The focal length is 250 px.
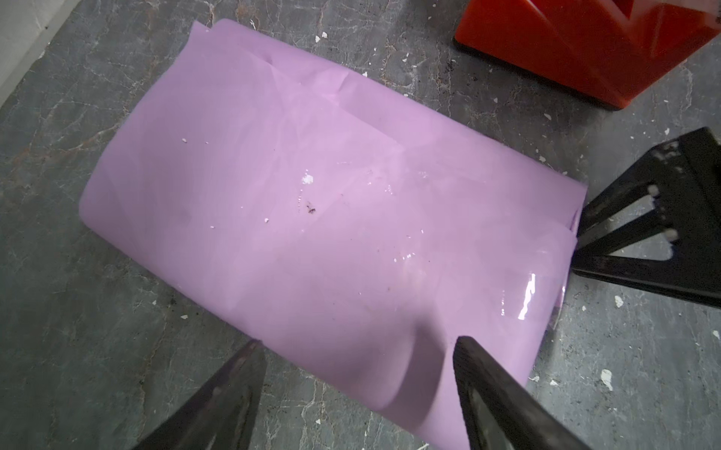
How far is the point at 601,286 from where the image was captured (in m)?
0.190

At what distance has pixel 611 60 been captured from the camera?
182mm

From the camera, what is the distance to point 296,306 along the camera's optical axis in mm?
110

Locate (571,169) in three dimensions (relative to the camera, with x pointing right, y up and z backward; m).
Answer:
(0.173, 0.033, -0.205)

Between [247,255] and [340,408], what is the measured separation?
0.129m

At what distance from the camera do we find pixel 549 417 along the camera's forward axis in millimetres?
60

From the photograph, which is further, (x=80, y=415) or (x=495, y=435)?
(x=80, y=415)

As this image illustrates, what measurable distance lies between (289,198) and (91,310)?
18.8 centimetres

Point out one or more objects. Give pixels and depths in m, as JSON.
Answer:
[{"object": "red tape dispenser", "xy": [585, 42], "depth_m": 0.179}, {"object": "paper", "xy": [312, 195], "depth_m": 0.117}]

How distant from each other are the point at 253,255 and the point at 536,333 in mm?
126

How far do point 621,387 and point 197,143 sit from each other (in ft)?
1.000

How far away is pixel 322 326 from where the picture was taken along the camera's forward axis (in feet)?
0.357

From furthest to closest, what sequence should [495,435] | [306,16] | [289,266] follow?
[306,16] > [289,266] > [495,435]

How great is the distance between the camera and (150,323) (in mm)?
181

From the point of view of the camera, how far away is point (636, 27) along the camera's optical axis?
0.553ft

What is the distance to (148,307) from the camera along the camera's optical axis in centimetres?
18.3

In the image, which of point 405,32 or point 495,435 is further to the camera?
point 405,32

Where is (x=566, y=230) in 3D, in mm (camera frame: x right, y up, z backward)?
(93, -7, -114)
